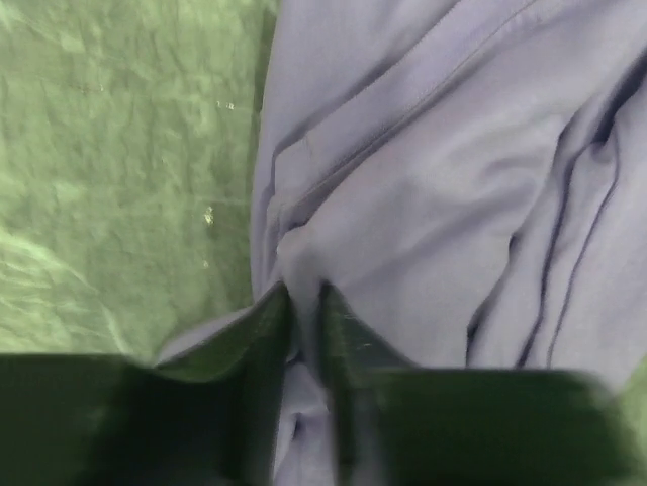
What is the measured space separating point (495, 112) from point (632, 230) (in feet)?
0.251

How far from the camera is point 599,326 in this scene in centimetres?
17.1

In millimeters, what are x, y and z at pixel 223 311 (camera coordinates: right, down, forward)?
(-42, 28, 168)

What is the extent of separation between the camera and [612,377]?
180 millimetres

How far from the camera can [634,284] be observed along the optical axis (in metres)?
0.164

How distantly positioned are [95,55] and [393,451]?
0.169m

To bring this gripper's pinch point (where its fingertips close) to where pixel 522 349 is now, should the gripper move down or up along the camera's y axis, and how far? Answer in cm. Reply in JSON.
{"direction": "down", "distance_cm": 2.8}

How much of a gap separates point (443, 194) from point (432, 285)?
0.113ft

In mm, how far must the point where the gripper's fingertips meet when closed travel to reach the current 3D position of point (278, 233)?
25

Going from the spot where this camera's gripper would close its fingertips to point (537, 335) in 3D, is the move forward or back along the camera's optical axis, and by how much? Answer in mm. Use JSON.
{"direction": "forward", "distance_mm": 22}

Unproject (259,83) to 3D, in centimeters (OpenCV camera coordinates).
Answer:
(-2.5, -6.4, 15.5)

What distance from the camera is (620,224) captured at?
15.5 cm

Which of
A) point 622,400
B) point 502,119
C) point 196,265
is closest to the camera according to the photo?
point 502,119

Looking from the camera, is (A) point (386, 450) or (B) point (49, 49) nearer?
(A) point (386, 450)

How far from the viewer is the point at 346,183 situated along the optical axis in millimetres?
139

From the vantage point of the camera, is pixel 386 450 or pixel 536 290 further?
pixel 536 290

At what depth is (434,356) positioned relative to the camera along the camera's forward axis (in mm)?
160

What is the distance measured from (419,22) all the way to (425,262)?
8.8cm

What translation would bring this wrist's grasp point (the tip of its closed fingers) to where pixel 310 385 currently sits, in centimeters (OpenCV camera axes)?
(0.2, 3.6, 0.2)

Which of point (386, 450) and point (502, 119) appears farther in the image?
point (502, 119)

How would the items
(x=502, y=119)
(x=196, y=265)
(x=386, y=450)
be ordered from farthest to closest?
(x=196, y=265) → (x=502, y=119) → (x=386, y=450)

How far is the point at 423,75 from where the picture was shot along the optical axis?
0.474 ft

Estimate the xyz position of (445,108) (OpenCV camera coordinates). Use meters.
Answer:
(0.044, -0.049, 0.142)

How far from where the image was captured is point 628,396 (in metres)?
0.211

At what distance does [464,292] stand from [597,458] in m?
0.131

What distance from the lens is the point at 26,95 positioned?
143 millimetres

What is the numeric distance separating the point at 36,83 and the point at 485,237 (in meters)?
0.176
